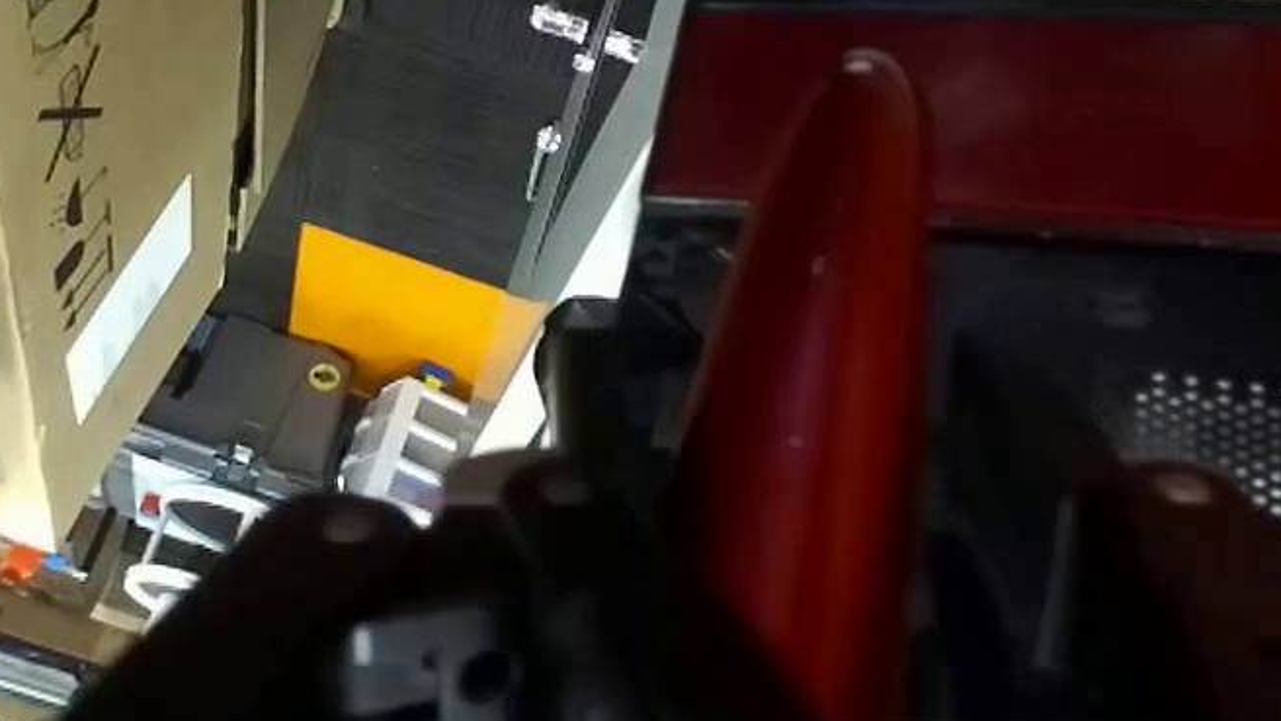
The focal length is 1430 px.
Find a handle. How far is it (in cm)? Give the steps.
Pixel: (825, 460)
Edge pixels: (701, 377), (921, 393)
Span in pixels = √((921 − 701)² + (393 − 377)²) = 221 px
Physical span ≈ 2.5 cm
Depth = focal length × physical span / span in pixels = 1430 × 2.5 / 221 = 16.2 cm
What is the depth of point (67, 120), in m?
0.983
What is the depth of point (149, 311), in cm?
134.4
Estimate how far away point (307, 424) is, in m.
2.792
